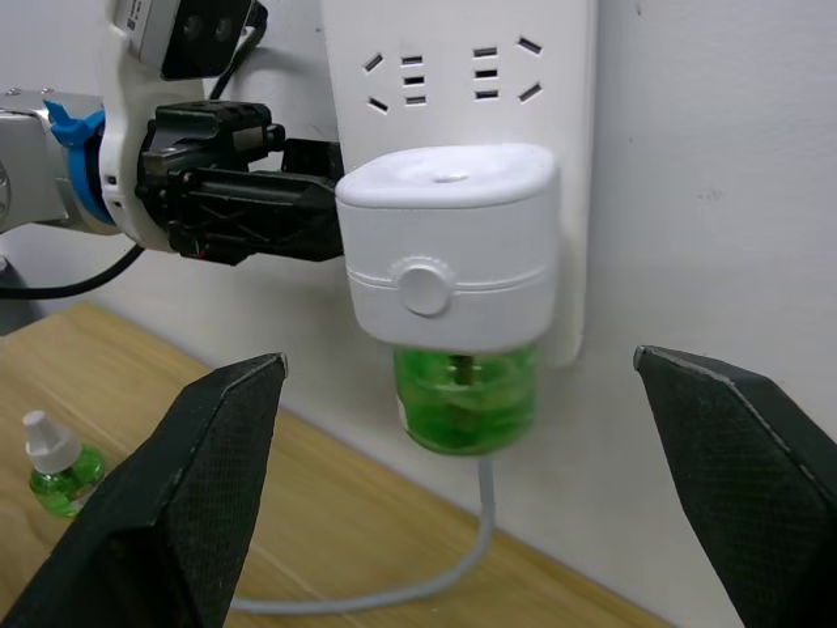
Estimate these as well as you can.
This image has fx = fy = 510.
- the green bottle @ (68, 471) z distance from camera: 33.5 cm
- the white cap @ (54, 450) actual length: 4.2 cm
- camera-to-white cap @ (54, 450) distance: 32.4 cm
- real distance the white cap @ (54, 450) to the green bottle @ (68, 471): 2.0 cm
